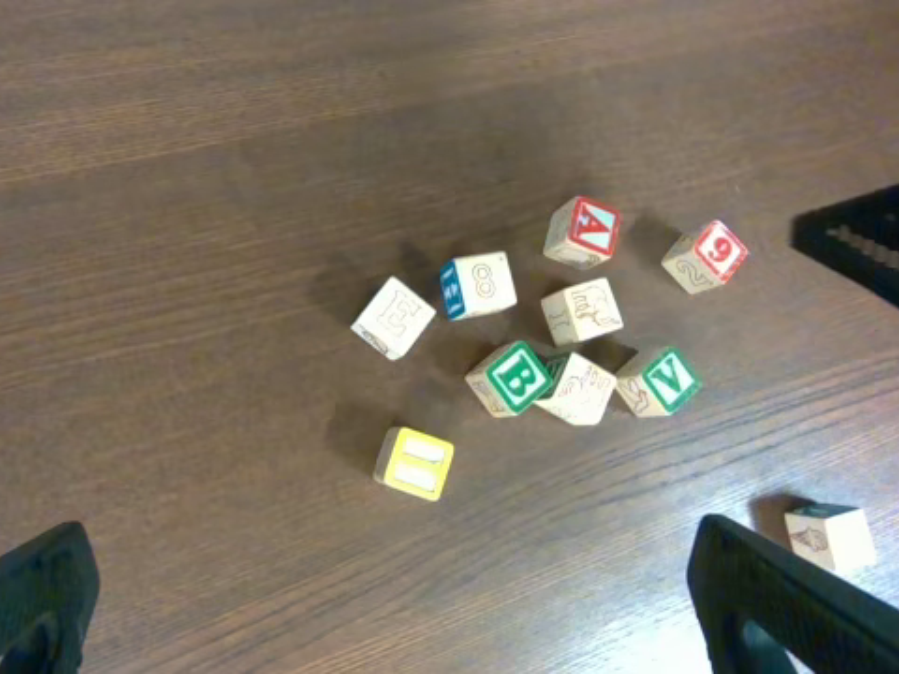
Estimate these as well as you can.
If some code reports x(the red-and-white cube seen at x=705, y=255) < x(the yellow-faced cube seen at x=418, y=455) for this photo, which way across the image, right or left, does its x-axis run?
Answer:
left
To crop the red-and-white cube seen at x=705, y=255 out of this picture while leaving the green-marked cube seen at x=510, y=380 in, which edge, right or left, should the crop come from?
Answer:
right
